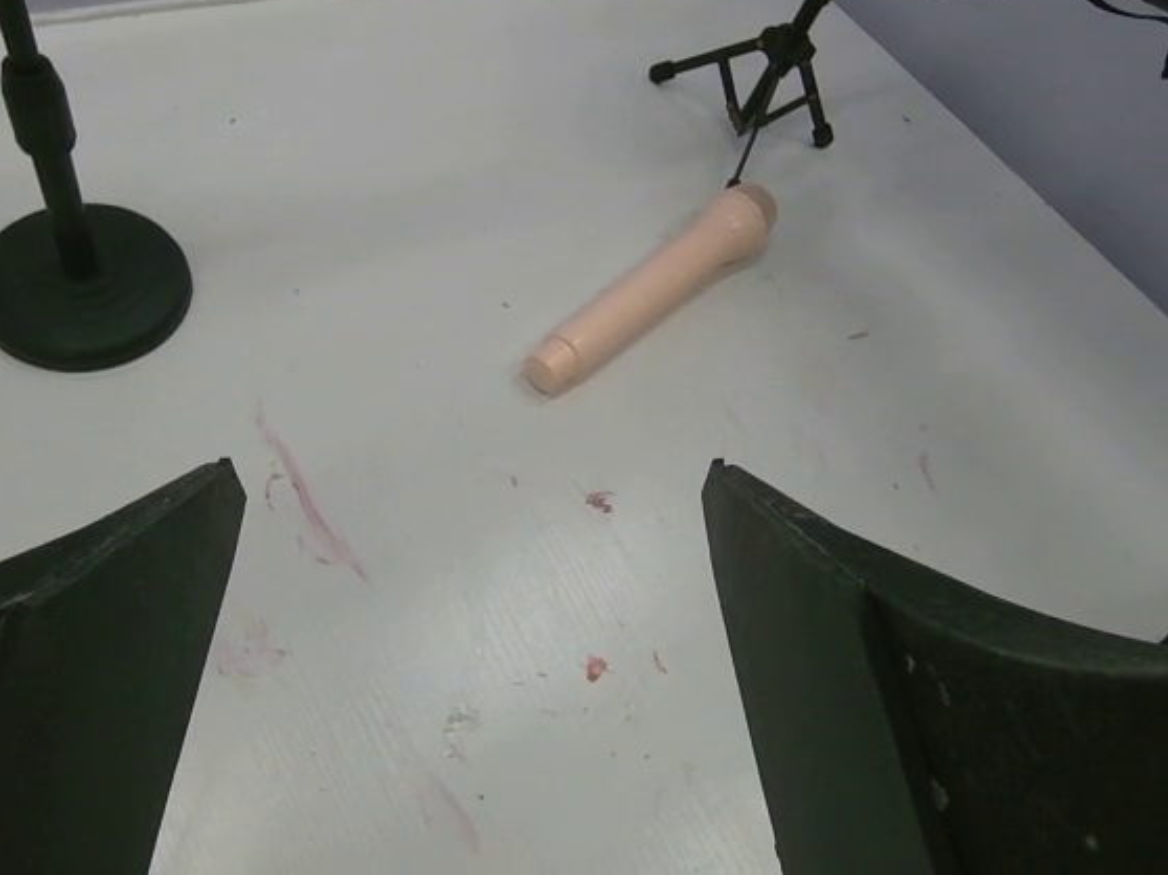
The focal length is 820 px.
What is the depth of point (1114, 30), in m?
0.687
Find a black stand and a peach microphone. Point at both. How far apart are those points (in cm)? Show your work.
Black stand: at (84, 287), depth: about 43.8 cm
Peach microphone: at (735, 225), depth: about 55.6 cm
Difference in the image plane: about 38.7 cm
Depth difference = 55.6 - 43.8 = 11.8 cm
Total distance = sqrt(difference in the image plane^2 + depth difference^2) = sqrt(38.7^2 + 11.8^2) = 40.5 cm
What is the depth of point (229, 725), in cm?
35.7
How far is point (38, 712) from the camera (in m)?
0.087
